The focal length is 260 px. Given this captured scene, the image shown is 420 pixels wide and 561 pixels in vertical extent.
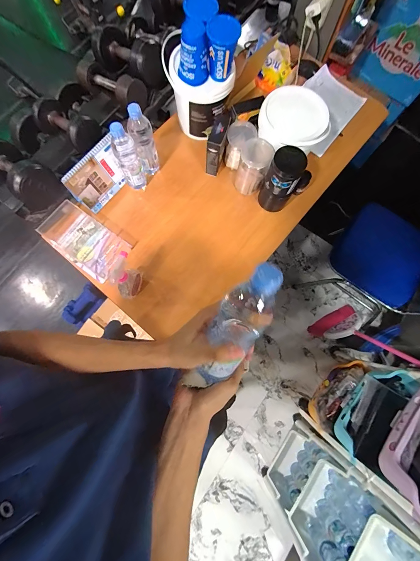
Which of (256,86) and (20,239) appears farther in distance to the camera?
(20,239)

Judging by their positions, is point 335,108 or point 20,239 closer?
point 335,108

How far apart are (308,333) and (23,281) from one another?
1885 millimetres

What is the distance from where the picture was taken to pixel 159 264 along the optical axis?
0.860m

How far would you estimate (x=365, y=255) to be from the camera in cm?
128.4

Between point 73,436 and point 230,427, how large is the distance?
1448 millimetres

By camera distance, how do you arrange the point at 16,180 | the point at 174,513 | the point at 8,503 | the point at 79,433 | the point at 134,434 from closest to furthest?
the point at 8,503, the point at 79,433, the point at 174,513, the point at 134,434, the point at 16,180

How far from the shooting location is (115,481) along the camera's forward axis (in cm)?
30.1

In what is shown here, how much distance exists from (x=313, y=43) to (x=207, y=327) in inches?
53.06

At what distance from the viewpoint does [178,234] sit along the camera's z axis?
88.4 cm

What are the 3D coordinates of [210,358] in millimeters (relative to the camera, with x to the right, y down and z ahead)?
(1, 103, 345)

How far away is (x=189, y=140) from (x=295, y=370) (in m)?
1.389

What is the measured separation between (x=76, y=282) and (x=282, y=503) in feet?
5.495

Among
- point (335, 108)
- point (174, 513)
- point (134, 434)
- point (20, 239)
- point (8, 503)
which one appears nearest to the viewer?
point (8, 503)

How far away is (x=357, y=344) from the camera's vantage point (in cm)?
158.0

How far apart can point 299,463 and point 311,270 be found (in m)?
1.125

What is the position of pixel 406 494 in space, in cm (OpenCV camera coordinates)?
(53.2, 57.9, 70.7)

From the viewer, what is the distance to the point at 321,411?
1291mm

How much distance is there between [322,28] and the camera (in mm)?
1030

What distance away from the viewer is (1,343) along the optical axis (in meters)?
0.384

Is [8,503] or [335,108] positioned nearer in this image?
[8,503]

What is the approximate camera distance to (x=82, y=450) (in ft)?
0.911

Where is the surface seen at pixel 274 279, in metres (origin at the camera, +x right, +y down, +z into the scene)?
(0.070, -0.001, 0.281)
